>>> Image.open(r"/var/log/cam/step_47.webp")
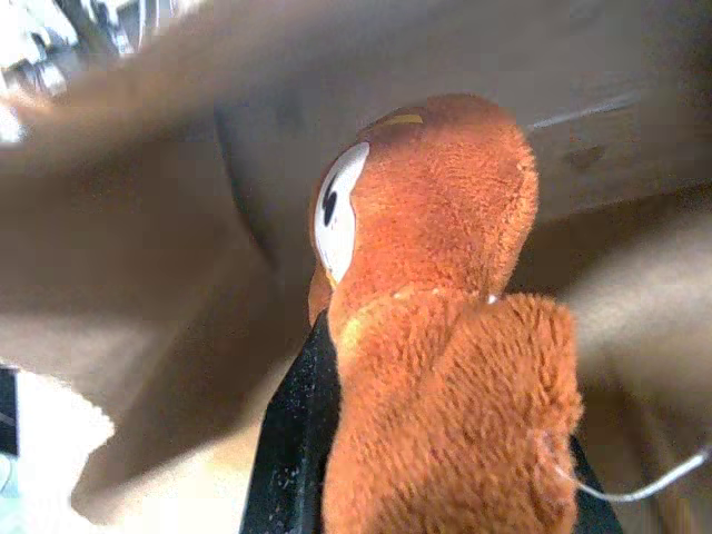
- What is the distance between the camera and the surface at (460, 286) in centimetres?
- 6.0 centimeters
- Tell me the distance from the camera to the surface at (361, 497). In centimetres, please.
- 5.4 centimeters
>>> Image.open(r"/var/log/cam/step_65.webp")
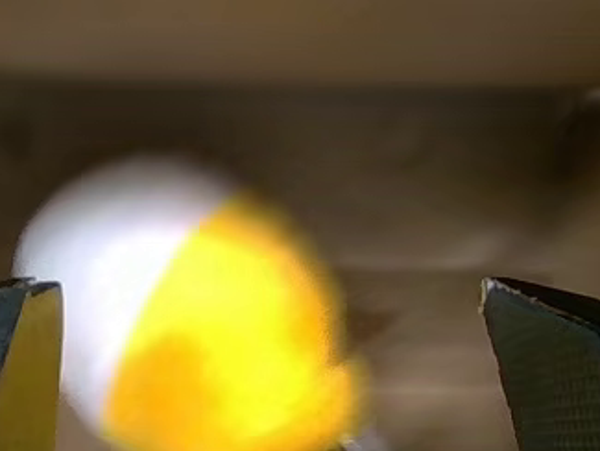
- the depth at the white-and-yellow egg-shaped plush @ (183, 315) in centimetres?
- 15.2 centimeters
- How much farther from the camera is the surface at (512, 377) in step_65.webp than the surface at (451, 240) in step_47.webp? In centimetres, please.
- 4.0 centimeters
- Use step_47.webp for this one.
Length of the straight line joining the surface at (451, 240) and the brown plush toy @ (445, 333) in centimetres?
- 1.5 centimeters
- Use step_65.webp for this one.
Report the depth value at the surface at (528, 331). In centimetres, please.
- 9.9 centimeters
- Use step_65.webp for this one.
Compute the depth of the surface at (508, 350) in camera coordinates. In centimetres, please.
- 10.6 centimeters
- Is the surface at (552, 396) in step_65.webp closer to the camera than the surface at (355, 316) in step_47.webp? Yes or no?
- No
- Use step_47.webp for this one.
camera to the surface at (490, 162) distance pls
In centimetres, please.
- 7.8 centimeters
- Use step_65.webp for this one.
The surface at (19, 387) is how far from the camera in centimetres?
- 7.3 centimeters
